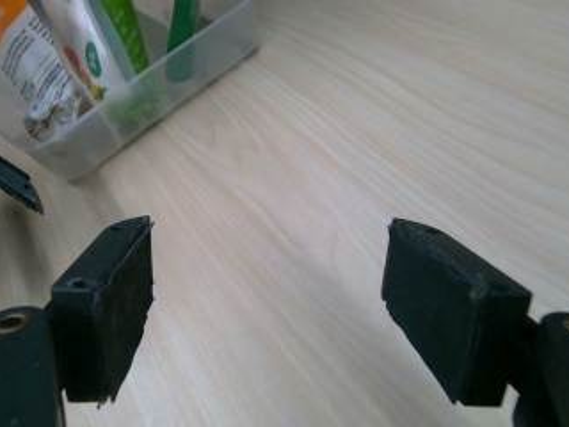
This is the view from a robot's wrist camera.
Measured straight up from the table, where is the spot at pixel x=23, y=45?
around 9 cm

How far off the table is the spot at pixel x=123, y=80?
around 6 cm

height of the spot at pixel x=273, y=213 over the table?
around 0 cm

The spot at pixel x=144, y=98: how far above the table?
around 3 cm

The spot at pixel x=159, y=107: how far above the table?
around 2 cm

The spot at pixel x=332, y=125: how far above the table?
around 0 cm

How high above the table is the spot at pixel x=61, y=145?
around 4 cm

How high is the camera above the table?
around 20 cm

